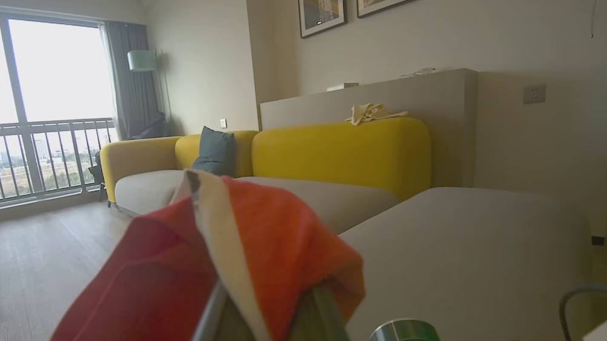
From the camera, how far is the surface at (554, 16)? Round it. 134 cm.
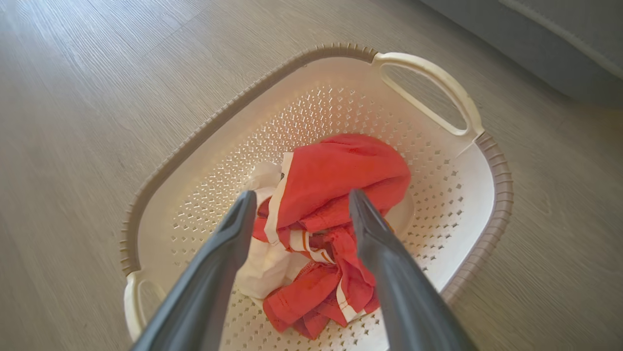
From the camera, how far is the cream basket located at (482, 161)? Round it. 19 cm.
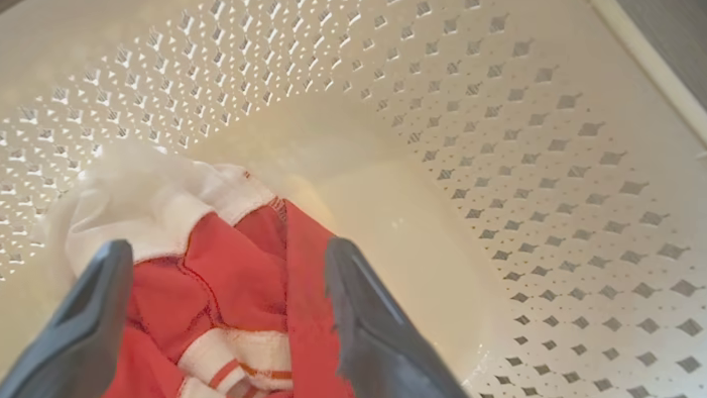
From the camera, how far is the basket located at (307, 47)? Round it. 20 cm.
